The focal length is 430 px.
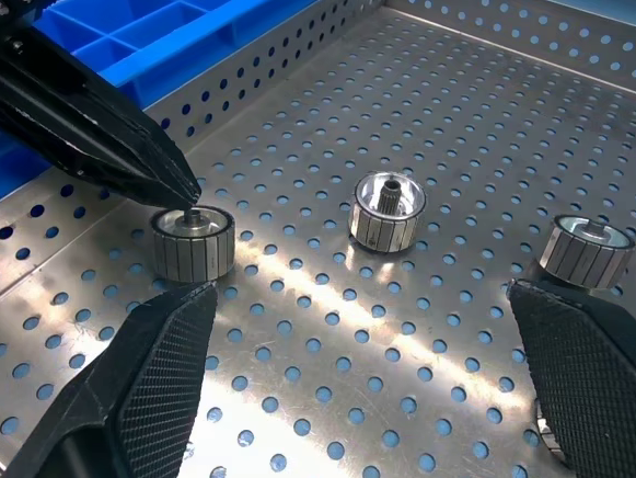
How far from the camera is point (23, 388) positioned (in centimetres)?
17.0

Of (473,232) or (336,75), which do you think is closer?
(473,232)

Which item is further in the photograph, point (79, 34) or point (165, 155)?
point (79, 34)

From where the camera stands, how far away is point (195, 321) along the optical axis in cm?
8.8

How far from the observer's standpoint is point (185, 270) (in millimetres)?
194

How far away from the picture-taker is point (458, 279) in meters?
0.223

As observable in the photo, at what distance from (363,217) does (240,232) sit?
6.6 cm

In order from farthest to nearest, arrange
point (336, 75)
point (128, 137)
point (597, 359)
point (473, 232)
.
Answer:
point (336, 75) > point (473, 232) > point (128, 137) > point (597, 359)

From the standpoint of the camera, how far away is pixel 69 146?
153 mm

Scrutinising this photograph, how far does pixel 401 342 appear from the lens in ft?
0.655

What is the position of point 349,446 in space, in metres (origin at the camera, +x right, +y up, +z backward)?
(0.012, -0.082, -0.170)

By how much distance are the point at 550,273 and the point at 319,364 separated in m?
0.134

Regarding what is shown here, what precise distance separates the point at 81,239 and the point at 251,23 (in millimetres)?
168

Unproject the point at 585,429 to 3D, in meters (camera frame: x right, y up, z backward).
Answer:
(0.046, -0.033, -0.074)

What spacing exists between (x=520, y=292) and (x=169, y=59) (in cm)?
21.1

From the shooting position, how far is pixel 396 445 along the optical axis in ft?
0.563

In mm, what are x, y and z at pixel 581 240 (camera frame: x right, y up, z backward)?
(123, -1, -202)

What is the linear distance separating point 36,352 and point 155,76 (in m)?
0.145

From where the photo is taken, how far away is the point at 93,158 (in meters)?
0.157

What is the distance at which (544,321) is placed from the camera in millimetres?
88

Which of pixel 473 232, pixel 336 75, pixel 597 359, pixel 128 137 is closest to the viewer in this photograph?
pixel 597 359

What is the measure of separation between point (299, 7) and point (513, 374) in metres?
0.278

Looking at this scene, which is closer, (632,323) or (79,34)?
(632,323)
